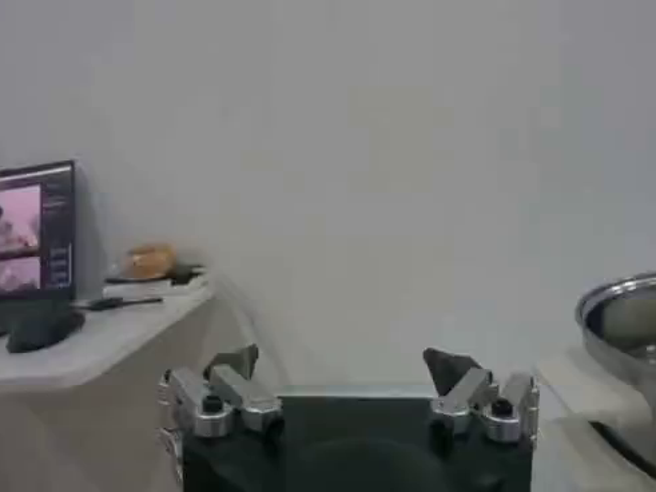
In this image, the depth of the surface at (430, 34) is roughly 64.9 centimeters.
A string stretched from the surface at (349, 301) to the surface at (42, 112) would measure 67.3 centimeters.
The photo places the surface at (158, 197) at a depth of 78.9 centimeters.
